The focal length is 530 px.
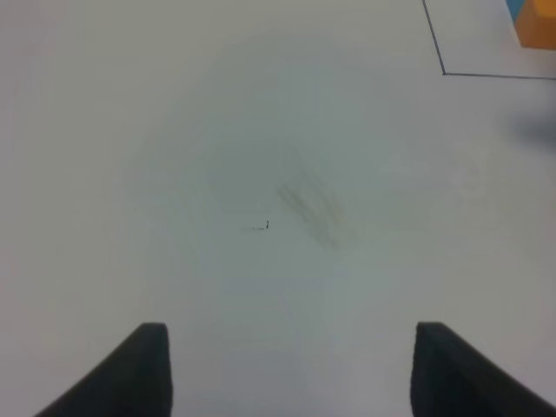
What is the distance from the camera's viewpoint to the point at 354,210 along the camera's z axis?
408 millimetres

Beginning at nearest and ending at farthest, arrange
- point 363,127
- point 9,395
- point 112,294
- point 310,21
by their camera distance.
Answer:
point 9,395, point 112,294, point 363,127, point 310,21

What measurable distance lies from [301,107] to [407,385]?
0.801ft

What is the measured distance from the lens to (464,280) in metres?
0.39

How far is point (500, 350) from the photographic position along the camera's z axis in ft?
1.18

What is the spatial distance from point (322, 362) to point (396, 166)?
0.18 meters

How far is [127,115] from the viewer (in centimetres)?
43.3

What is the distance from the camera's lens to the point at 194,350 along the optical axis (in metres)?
0.34

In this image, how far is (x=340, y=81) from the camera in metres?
0.48

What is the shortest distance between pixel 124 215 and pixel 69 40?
194 millimetres

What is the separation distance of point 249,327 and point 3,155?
0.23m

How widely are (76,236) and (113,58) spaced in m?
0.18

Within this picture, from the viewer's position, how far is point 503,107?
0.49 metres

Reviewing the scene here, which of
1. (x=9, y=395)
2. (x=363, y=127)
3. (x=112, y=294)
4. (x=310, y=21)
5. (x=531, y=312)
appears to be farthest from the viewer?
(x=310, y=21)

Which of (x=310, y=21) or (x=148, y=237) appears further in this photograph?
(x=310, y=21)

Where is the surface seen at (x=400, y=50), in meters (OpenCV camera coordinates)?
(0.115, -0.157, 0.516)

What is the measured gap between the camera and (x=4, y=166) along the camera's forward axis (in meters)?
0.40

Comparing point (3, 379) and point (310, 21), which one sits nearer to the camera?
point (3, 379)

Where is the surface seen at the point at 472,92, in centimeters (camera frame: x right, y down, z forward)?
(17.7, -11.1, 49.5)

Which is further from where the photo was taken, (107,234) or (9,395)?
(107,234)

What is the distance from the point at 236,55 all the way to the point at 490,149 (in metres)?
0.24

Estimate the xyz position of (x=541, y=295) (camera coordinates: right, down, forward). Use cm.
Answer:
(18.8, 6.1, 38.6)

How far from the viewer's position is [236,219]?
0.39 m
